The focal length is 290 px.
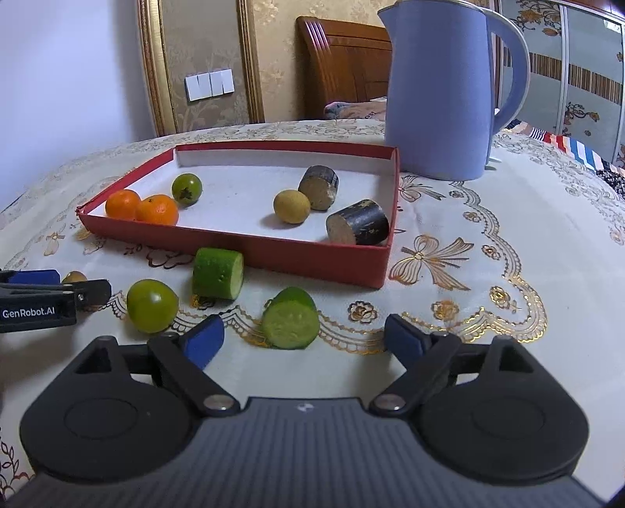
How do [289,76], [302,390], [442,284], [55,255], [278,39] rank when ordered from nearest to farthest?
[302,390], [442,284], [55,255], [278,39], [289,76]

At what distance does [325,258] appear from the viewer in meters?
0.18

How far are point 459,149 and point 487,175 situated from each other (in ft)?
0.23

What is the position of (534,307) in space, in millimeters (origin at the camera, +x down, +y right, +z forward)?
(41, 161, 155)

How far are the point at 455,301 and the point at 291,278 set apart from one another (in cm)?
11.2

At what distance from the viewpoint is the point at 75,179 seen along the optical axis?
47.2cm

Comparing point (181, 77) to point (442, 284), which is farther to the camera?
point (181, 77)

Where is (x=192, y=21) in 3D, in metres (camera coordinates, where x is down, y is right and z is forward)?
(-0.773, -0.383, 0.709)

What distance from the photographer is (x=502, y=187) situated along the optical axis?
11.82 inches

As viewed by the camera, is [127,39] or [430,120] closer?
[430,120]

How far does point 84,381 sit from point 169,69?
102.3 centimetres

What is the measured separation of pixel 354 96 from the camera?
115.1 centimetres

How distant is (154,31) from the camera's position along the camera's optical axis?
643 millimetres

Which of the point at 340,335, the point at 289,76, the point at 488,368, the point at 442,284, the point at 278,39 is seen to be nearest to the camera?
the point at 488,368

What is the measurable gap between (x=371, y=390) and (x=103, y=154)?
80.1cm

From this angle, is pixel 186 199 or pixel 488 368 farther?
pixel 186 199

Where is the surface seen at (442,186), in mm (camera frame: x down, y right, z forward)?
(-71, 159, 304)

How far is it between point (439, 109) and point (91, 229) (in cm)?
41.8

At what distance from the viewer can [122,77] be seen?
0.73 metres

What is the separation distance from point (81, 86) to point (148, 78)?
26.0cm

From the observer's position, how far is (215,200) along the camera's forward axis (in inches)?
11.91

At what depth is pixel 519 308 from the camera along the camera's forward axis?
0.514ft

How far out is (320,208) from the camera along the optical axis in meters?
0.26
